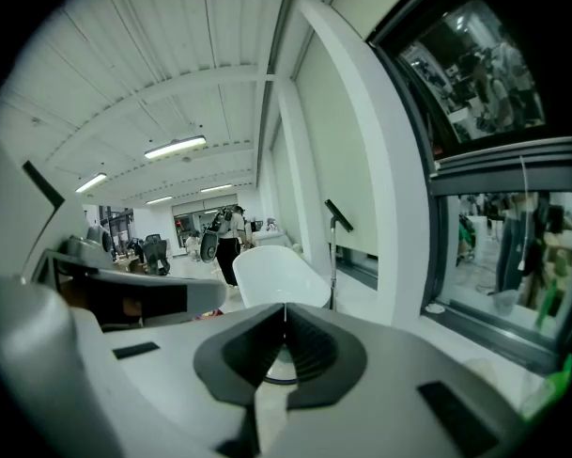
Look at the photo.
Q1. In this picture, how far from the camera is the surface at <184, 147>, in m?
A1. around 2.046 meters

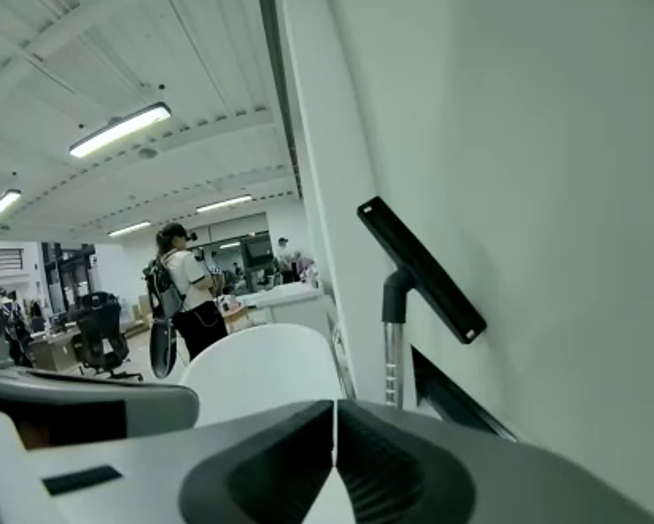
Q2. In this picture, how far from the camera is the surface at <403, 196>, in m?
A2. around 0.529 meters

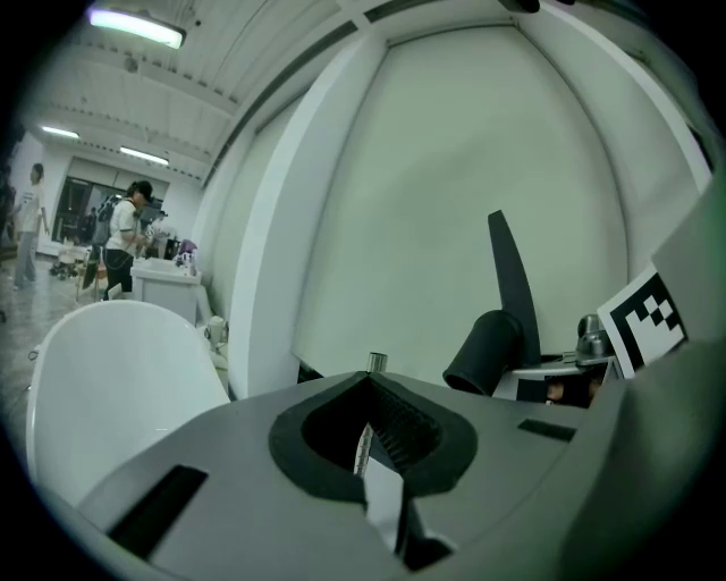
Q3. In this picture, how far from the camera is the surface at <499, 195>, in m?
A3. around 0.279 meters

